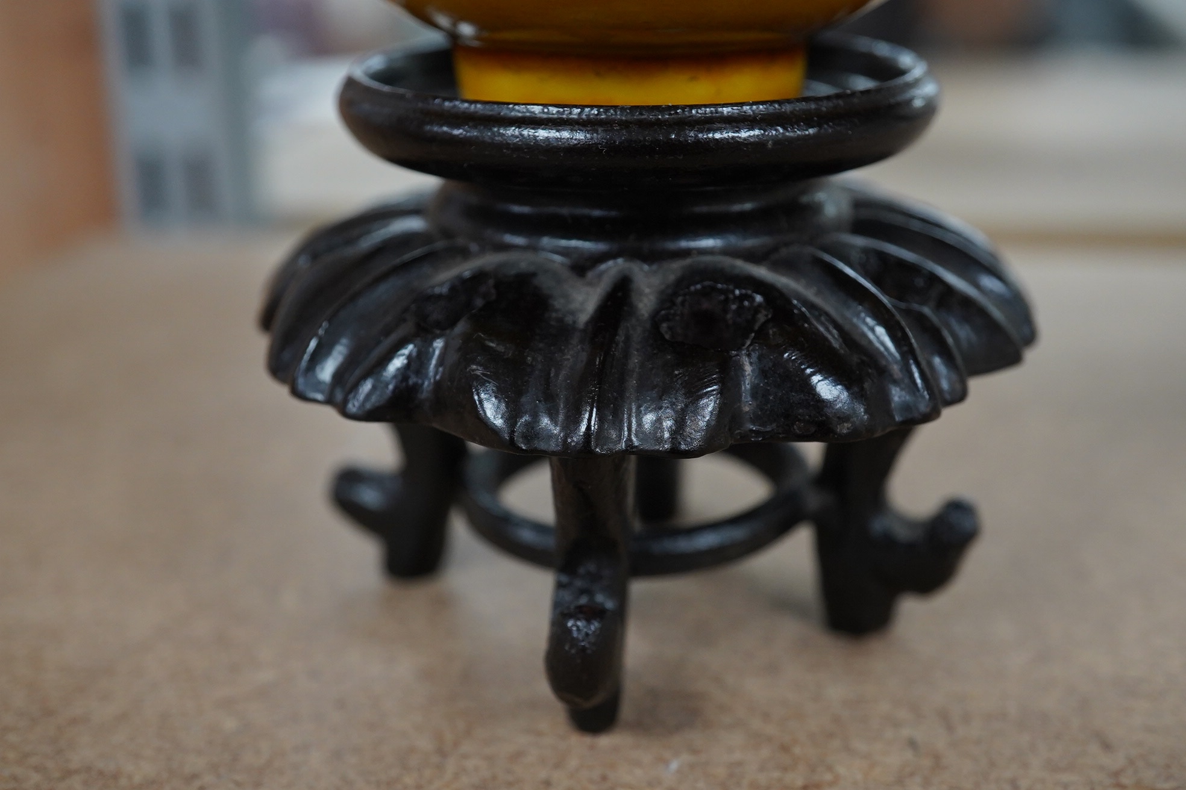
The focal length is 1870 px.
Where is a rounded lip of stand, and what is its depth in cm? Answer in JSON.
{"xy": [643, 138], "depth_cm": 29.7}
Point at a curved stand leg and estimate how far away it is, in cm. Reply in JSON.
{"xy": [590, 585], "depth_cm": 31.5}
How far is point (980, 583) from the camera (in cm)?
38.3
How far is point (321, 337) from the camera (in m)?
0.32
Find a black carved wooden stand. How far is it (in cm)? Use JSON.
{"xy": [648, 332], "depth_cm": 29.7}
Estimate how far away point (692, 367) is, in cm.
29.3
